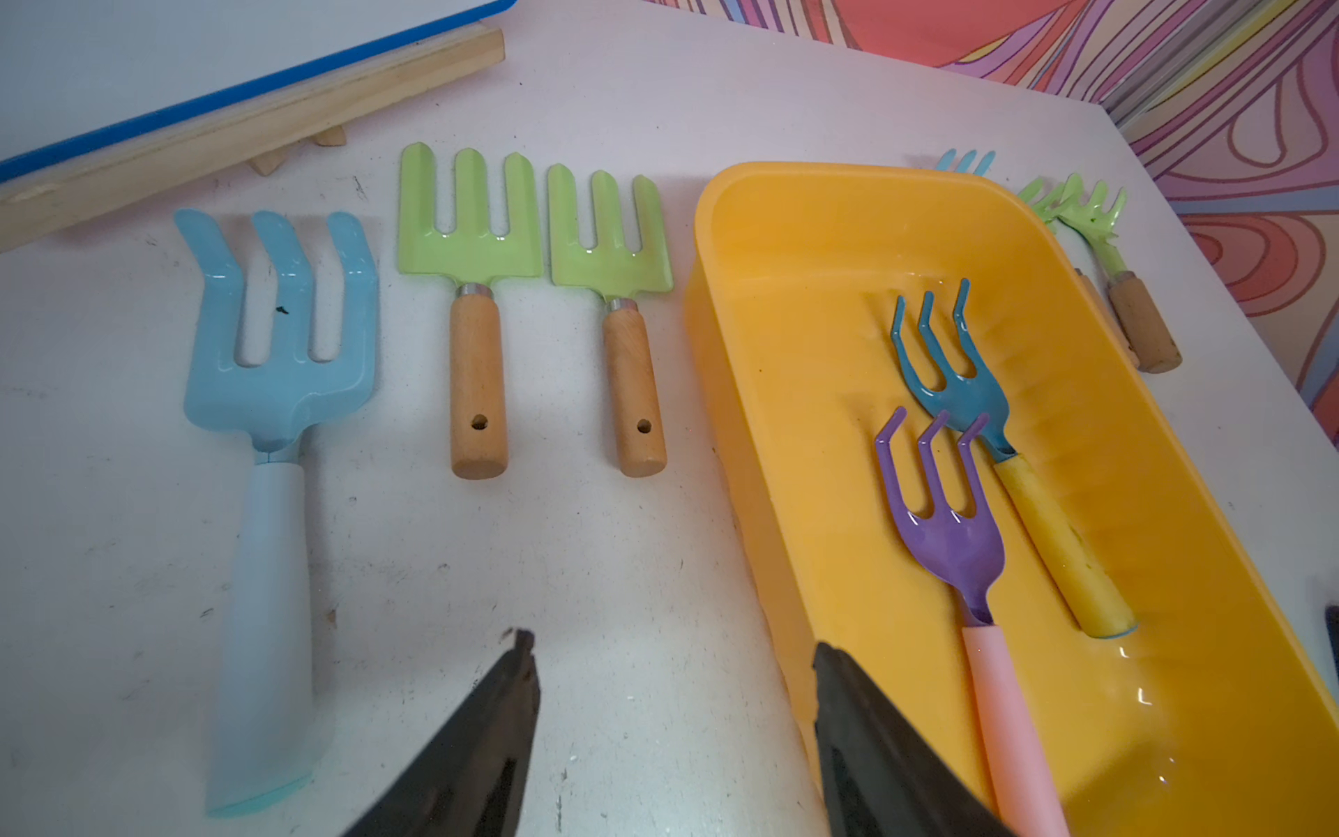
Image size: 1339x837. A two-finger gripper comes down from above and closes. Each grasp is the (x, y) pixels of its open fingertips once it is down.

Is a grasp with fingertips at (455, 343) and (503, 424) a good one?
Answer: No

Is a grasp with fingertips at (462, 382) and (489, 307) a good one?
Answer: No

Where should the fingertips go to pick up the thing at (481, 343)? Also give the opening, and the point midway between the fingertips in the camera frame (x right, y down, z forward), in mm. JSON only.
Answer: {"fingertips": [[425, 386], [528, 381]], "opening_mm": 44, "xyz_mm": [-88, -13, 217]}

